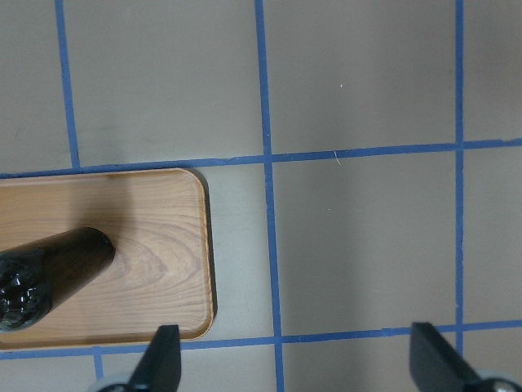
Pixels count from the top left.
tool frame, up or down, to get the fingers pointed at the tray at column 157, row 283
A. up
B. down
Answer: B. down
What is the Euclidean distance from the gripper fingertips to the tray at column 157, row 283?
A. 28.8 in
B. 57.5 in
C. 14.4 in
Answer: C. 14.4 in
